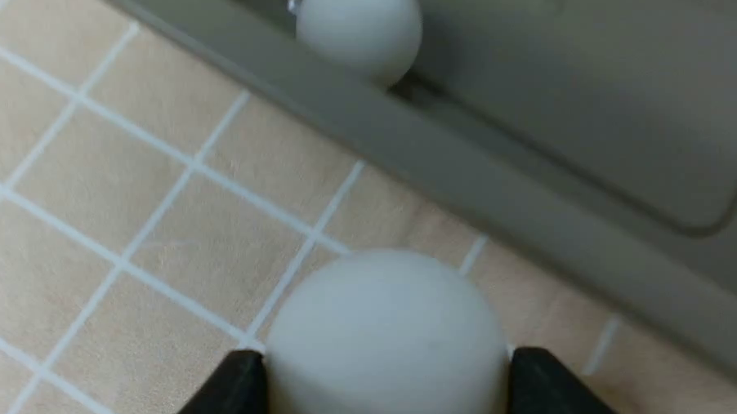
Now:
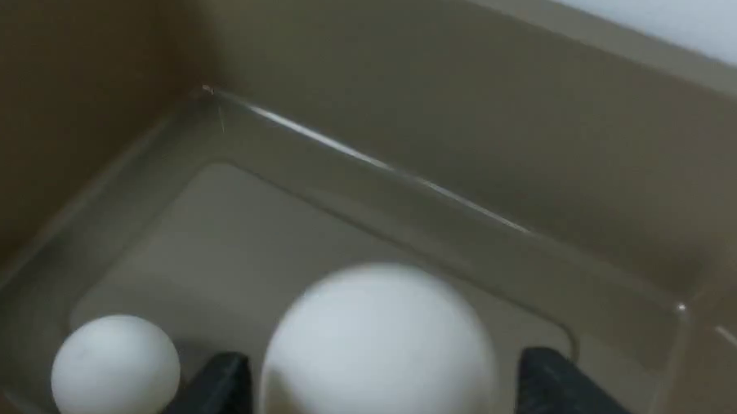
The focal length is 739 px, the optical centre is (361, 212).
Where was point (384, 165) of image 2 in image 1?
out of view
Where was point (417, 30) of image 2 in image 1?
out of view
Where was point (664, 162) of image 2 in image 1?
out of view
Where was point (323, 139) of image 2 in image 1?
out of view
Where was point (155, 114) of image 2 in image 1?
out of view
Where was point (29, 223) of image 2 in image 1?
out of view
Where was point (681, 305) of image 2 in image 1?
out of view
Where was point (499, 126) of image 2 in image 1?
out of view
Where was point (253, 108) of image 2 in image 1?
out of view
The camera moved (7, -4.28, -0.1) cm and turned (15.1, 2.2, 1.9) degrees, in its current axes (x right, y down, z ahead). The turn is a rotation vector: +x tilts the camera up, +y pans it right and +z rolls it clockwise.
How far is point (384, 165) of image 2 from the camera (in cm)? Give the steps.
Match in image 1: out of view, so can't triangulate
Depth ≈ 32.8 cm
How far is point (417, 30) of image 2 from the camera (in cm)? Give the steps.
Match in image 1: out of view, so can't triangulate
Depth ≈ 28.2 cm
